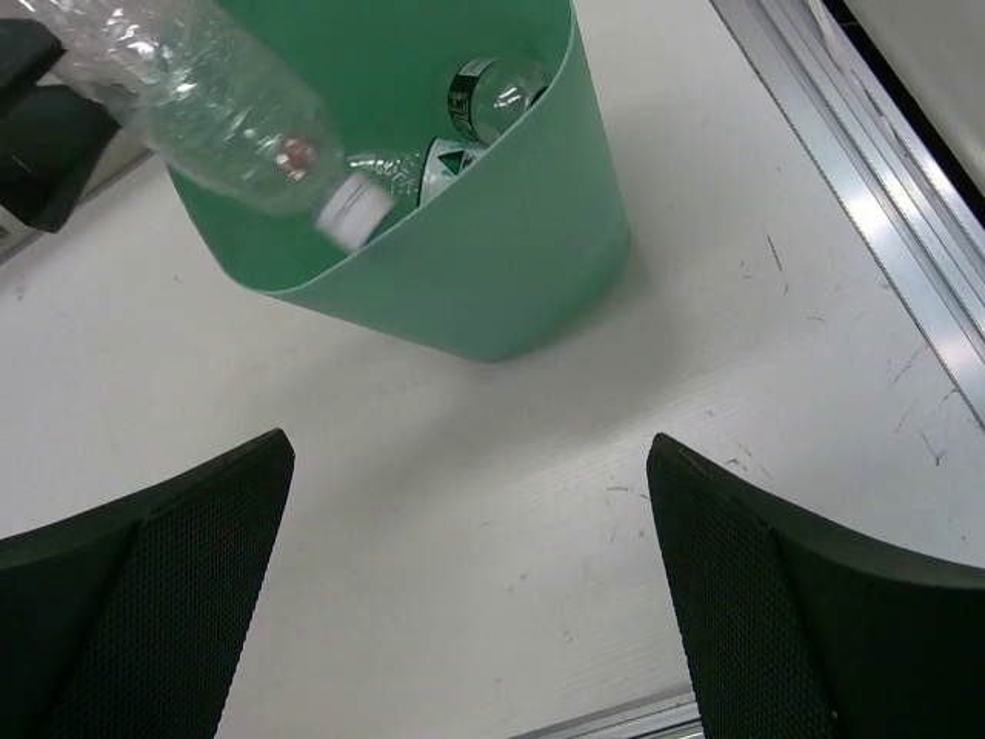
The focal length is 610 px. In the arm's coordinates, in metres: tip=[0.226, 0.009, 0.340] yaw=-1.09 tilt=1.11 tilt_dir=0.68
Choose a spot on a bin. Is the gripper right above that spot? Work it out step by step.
Bin: at (493, 262)
Going straight down, the gripper lands at: (646, 476)
Error right in the image: about -0.054 m
Error up in the image: about 0.111 m
Image right, in the arm's axes = (cos(yaw), sin(yaw)) = (cos(-1.09), sin(-1.09)) = (0.462, -0.887)
Image up, in the arm's axes = (-sin(yaw), cos(yaw)) = (0.887, 0.462)
Move = error right * image right + error up * image up = -0.054 * (0.462, -0.887) + 0.111 * (0.887, 0.462) = (0.074, 0.099) m
Goal = tip + move = (0.226, 0.009) + (0.074, 0.099) = (0.300, 0.108) m
Distance to move = sqrt(0.074^2 + 0.099^2) = 0.124 m
Lined up (within 0.02 m)? 0.124 >= 0.02, so no
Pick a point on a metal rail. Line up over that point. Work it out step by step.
Metal rail: at (862, 171)
Going straight down, the gripper lands at: (646, 476)
Error right in the image: about 0.161 m
Error up in the image: about 0.218 m
Image right, in the arm's axes = (cos(yaw), sin(yaw)) = (cos(-1.09), sin(-1.09)) = (0.462, -0.887)
Image up, in the arm's axes = (-sin(yaw), cos(yaw)) = (0.887, 0.462)
Move = error right * image right + error up * image up = 0.161 * (0.462, -0.887) + 0.218 * (0.887, 0.462) = (0.268, -0.042) m
Goal = tip + move = (0.226, 0.009) + (0.268, -0.042) = (0.494, -0.033) m
Distance to move = sqrt(0.268^2 + (-0.042)^2) = 0.271 m
Lined up before the move (within 0.02 m)? 0.271 >= 0.02, so no
